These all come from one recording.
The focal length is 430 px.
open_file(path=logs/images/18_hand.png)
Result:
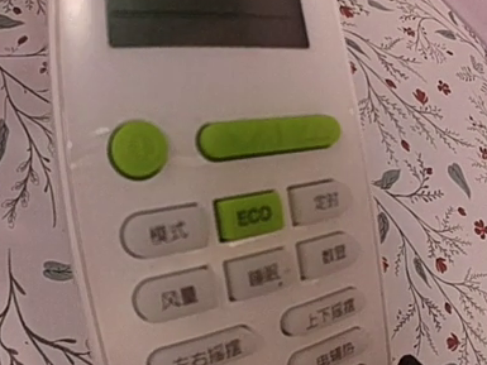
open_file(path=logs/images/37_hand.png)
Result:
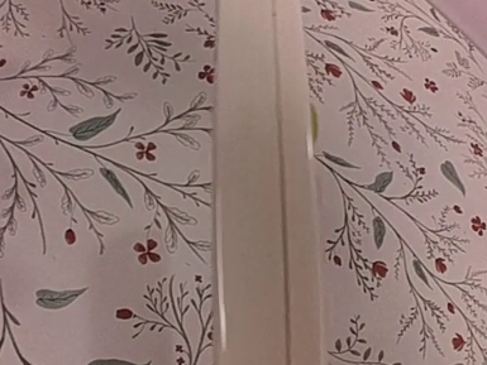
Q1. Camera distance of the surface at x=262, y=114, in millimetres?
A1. Approximately 62 mm

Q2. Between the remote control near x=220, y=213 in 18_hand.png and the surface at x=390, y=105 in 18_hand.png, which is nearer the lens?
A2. The remote control near x=220, y=213 in 18_hand.png

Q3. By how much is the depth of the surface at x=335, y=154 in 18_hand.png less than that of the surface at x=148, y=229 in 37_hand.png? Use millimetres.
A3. 152 mm

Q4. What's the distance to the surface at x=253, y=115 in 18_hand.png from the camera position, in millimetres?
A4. Approximately 70 mm

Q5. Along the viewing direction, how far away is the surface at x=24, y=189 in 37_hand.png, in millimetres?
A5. Approximately 218 mm

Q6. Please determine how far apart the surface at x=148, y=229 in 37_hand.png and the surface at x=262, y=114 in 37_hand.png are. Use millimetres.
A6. Approximately 180 mm

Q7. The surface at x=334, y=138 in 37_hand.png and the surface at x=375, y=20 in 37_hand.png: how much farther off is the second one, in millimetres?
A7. Approximately 93 mm

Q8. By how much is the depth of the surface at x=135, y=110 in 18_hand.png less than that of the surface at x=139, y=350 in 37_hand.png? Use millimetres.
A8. 136 mm

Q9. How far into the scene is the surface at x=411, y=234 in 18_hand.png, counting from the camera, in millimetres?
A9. Approximately 282 mm

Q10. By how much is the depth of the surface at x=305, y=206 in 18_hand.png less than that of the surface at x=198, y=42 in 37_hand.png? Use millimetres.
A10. 232 mm

